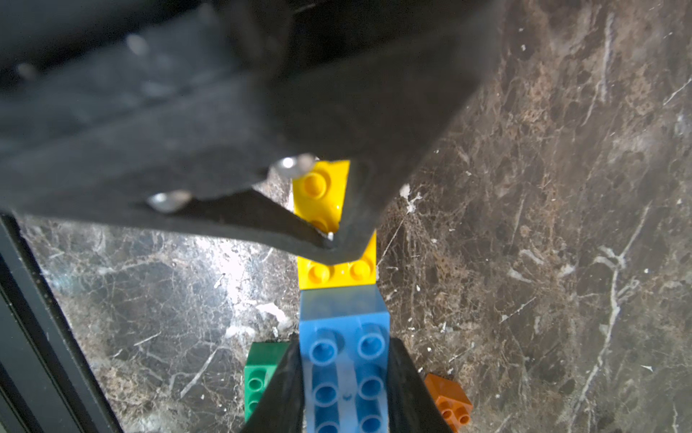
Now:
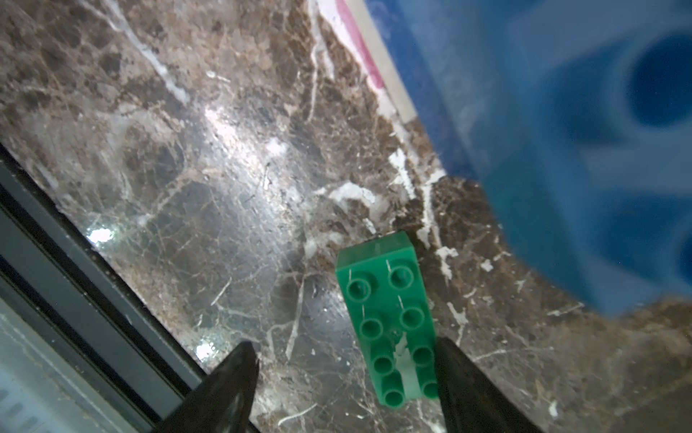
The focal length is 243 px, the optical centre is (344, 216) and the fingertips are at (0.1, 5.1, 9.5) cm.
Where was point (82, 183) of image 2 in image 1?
[58, 225]
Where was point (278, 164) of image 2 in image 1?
[230, 277]
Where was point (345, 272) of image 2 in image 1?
[251, 369]
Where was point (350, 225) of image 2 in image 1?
[263, 327]
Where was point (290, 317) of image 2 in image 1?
[195, 370]
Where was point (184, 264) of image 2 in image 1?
[125, 311]
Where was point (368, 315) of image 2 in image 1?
[255, 399]
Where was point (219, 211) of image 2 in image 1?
[173, 287]
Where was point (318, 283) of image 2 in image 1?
[225, 354]
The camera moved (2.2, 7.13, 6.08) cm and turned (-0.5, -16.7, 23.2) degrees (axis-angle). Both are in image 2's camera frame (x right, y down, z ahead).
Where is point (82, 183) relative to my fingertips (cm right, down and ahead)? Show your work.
In image 1: (58, 225)
Lens distortion: small
Corrected for the turn = (58, 225) rotated by (0.5, 16.7, -23.2) degrees = (204, 296)
Shift in x = 204 - 82 = 122 px
Pixels from centre = 204 - 344 = -140 px
Depth = (focal length × move right - pixels from centre × move ahead) / shift = (243 × 2.2 - (-140) × 6.08) / 122 = (534.6 - (-851.2)) / 122 = 1385.8 / 122 = 11.4 cm
Right of the camera ≈ -12.4 cm
Down from the camera ≈ -1.4 cm
From the fingertips = (right, down, depth) - fingertips = (-12.4, -1.4, 11.4) - (0.1, 5.1, 9.5) = (-12.5, -6.5, 1.9) cm
Between the fingers? no
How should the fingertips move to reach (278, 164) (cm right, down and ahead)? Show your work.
In image 1: (230, 277)
Lens distortion: small
Corrected for the turn = (230, 277) rotated by (0.5, 16.7, -23.2) degrees = (336, 294)
Shift in y = 294 - 164 = 130 px
Pixels from centre = 294 - 216 = 78 px
Depth = (focal length × move down - pixels from centre × move ahead) / shift = (243 × 7.13 - 78 × 6.08) / 130 = (1732.59 - 474.24) / 130 = 1258.35 / 130 = 9.7 cm
Right of the camera ≈ -2.6 cm
Down from the camera ≈ -1.9 cm
From the fingertips = (right, down, depth) - fingertips = (-2.6, -1.9, 9.7) - (0.1, 5.1, 9.5) = (-2.7, -7.0, 0.2) cm
Between the fingers? no
